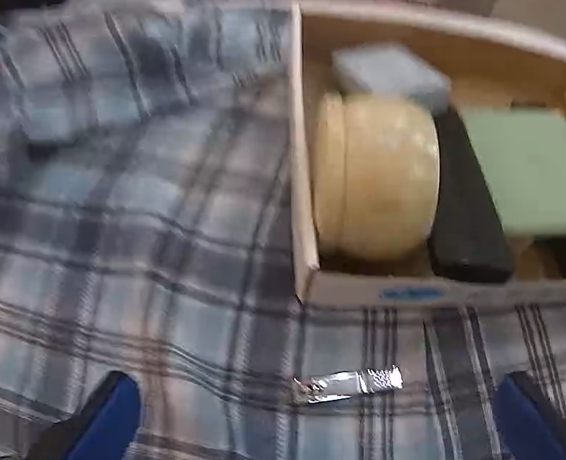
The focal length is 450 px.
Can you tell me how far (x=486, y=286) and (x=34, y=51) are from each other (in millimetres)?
300

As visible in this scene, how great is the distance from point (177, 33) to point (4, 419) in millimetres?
262

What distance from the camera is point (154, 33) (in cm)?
28.0

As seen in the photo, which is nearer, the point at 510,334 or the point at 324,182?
the point at 324,182

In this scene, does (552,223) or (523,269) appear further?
(523,269)

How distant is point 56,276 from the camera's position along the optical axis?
20.1cm

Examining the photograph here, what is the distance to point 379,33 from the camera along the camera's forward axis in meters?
0.272

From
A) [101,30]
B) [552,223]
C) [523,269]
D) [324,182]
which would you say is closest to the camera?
[324,182]

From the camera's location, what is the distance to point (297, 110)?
0.210 meters

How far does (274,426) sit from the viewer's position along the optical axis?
175 millimetres

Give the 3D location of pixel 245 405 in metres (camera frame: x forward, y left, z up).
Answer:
(0.178, 0.017, -0.074)

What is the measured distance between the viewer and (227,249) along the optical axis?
217mm

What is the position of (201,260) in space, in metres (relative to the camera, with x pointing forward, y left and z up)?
(0.211, 0.039, -0.015)

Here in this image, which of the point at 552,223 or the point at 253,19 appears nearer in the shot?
the point at 552,223

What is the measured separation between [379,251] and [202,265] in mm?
84

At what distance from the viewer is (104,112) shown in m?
0.244

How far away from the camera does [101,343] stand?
0.187 metres

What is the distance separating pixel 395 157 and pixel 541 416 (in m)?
0.110

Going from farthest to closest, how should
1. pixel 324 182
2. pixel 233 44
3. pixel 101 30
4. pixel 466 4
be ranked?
pixel 466 4 → pixel 233 44 → pixel 101 30 → pixel 324 182

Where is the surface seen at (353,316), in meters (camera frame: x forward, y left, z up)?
(0.203, -0.033, -0.040)

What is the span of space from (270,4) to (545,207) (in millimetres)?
263

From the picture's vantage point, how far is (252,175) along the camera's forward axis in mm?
244

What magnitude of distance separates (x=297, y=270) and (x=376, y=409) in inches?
2.79
